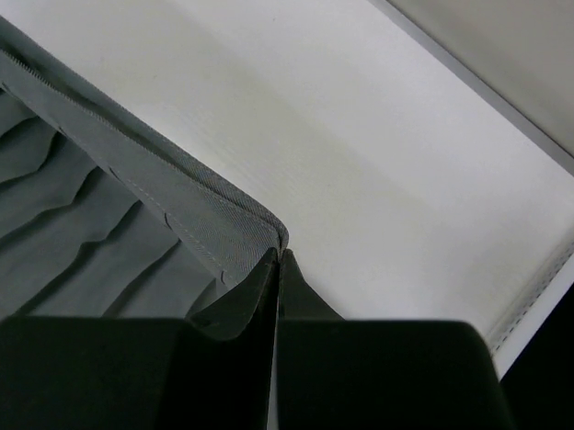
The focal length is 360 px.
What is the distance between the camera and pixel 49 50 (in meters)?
0.42

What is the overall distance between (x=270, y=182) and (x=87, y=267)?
0.20m

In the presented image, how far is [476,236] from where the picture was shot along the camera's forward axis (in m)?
0.40

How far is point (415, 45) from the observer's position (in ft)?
1.43

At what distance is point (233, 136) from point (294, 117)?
74 mm

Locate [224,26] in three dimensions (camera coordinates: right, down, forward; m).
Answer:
(-0.075, -0.227, 0.430)

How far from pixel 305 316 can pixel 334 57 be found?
0.41m

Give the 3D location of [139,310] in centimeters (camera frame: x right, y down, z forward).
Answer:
(-14.2, 9.2, 35.0)

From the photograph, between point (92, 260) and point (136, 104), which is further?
point (136, 104)

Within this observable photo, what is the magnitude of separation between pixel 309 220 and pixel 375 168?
3.84 inches

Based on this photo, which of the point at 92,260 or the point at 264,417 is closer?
the point at 264,417

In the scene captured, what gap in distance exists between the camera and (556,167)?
41.6cm

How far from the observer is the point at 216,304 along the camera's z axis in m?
0.09

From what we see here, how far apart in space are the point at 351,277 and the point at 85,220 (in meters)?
0.28

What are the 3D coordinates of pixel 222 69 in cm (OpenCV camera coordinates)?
(-7.6, -17.1, 42.1)

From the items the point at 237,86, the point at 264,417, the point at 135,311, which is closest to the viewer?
the point at 264,417

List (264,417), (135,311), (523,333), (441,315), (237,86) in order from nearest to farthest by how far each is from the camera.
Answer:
(264,417) < (523,333) < (135,311) < (441,315) < (237,86)

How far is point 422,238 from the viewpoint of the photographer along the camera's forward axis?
1.304 ft

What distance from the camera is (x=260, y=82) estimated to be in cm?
42.0

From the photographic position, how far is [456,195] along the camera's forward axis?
16.03 inches

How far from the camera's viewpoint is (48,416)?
0.03m

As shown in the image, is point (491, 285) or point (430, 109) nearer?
point (491, 285)

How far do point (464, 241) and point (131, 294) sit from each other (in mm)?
355
